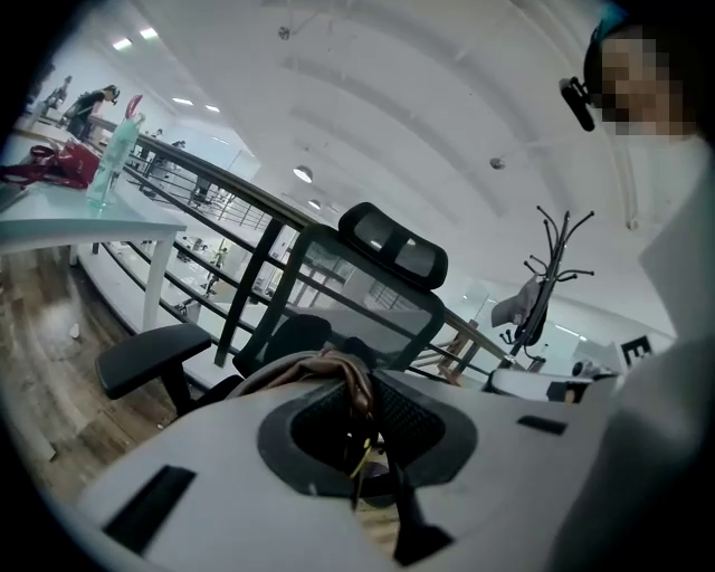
The extra depth of the spot at (425, 173) over the spot at (269, 337) is 2.6 metres.
The extra depth of the spot at (448, 173) over the spot at (492, 179) is 0.5 metres.
The extra depth of the spot at (426, 222) over the spot at (361, 303) is 3.7 metres.
Relative to the camera, the spot at (261, 349) sits at a depth of 0.4 metres.
